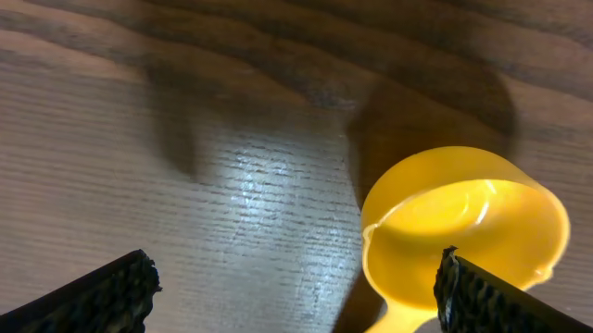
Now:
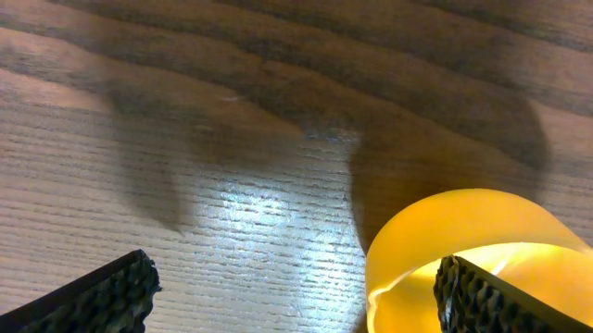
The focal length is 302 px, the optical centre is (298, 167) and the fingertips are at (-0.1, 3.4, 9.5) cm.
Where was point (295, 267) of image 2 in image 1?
[299, 225]
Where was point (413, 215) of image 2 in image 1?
[403, 169]
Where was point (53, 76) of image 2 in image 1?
[97, 51]
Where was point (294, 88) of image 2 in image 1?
[300, 62]
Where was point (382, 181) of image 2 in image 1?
[375, 145]
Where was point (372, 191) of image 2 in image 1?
[366, 154]
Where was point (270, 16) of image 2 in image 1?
[281, 1]
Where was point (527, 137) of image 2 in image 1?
[498, 106]
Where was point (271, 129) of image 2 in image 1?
[280, 97]
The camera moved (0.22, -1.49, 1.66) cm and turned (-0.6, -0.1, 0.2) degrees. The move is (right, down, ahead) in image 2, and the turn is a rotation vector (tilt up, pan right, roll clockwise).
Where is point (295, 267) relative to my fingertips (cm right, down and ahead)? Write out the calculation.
Same point in image 1: (299, 225)
Lens distortion: small
Corrected for the turn = (299, 225) rotated by (0.6, 0.1, -0.2) degrees = (300, 222)
Parallax in y = 222 - 267 = -45 px
Pixels from centre = 222 - 167 = 55 px
Depth = (focal length × move down - pixels from centre × move ahead) / parallax = (302 × (-1.49) - 55 × 1.66) / (-45) = (-449.98 - 91.3) / (-45) = -541.28 / (-45) = 12.0 cm
Right of the camera = (x - centre x) × depth / focal length = (295 - 298) × 12.0 / 302 = -0.1 cm
Down from the camera = (y - centre y) × depth / focal length = (267 - 167) × 12.0 / 302 = 4.0 cm
Offset = (right, down, depth) - fingertips = (-0.1, 4.0, 12.0) - (-0.1, 3.4, 9.5) = (0.0, 0.6, 2.5) cm
Would the fingertips close on that exact spot? no
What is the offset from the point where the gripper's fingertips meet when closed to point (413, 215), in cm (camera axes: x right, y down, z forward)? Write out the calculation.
Same point in image 1: (403, 169)
Lens distortion: small
Corrected for the turn = (403, 169) rotated by (0.6, 0.1, -0.2) degrees = (404, 165)
Parallax in y = 165 - 215 = -50 px
Pixels from centre = 165 - 167 = -2 px
Depth = (focal length × move down - pixels from centre × move ahead) / parallax = (302 × (-1.49) - (-2) × 1.66) / (-50) = (-449.98 - (-3.32)) / (-50) = -446.66 / (-50) = 8.9 cm
Right of the camera = (x - centre x) × depth / focal length = (413 - 298) × 8.9 / 302 = 3.4 cm
Down from the camera = (y - centre y) × depth / focal length = (215 - 167) × 8.9 / 302 = 1.4 cm
Offset = (right, down, depth) - fingertips = (3.4, 1.4, 8.9) - (-0.1, 3.4, 9.5) = (3.5, -2.0, -0.6) cm
Would the fingertips close on that exact spot? no
